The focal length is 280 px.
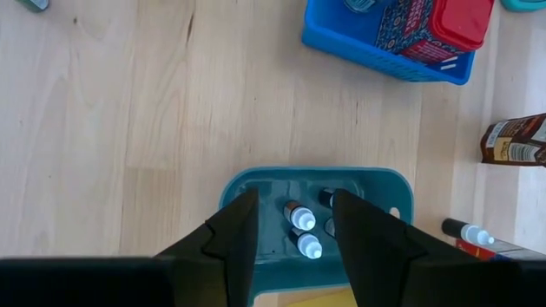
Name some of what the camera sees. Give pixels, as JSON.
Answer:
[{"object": "grey-blue tray", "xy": [256, 183]}]

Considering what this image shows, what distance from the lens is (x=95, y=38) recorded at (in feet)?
0.743

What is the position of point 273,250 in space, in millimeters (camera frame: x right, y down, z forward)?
(1, 90, 261)

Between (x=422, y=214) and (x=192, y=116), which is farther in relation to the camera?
(x=422, y=214)

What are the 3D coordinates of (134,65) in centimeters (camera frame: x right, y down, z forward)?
(-11.5, -7.3, 23.4)

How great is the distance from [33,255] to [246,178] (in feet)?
0.585

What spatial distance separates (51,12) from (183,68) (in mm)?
106

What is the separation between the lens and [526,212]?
332 millimetres

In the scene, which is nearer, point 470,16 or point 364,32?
point 470,16

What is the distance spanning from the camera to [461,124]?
0.309 metres

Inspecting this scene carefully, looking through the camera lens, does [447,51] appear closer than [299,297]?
Yes

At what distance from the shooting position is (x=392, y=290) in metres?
0.065

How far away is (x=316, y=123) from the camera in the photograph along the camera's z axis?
27.1 centimetres

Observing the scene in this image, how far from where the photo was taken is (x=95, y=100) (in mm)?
227

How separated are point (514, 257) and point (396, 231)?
0.278 metres

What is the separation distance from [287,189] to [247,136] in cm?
6.1

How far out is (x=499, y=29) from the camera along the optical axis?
1.042ft

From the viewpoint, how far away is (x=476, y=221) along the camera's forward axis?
0.316 m
